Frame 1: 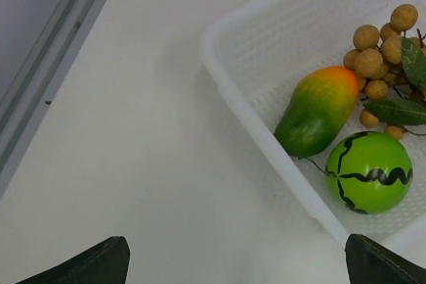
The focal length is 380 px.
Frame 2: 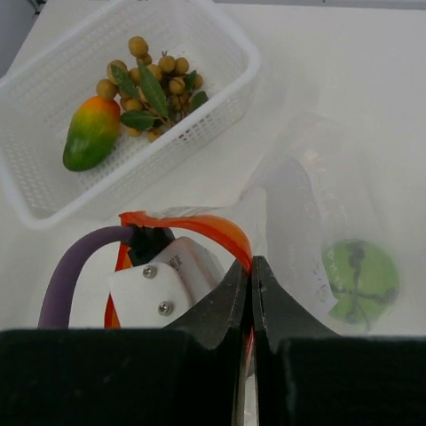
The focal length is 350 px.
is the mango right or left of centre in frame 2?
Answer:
Left
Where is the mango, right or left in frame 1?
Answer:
Right
